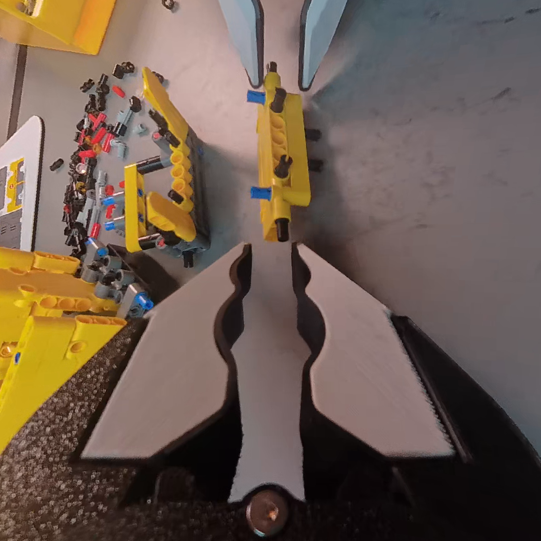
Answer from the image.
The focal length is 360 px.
Of the yellow beam block at column 281, row 158 and the white board at column 12, row 177, the one farther from the camera is the white board.
The distance between the lens and the grey table at column 498, row 181 is 4.6 in.
The camera's distance to the spot at pixel column 448, row 178 comes out to 5.0 in.
Of the spot at pixel column 439, row 430 and the larger yellow assembly at column 185, row 179, the shallower in depth is the spot at pixel column 439, row 430.
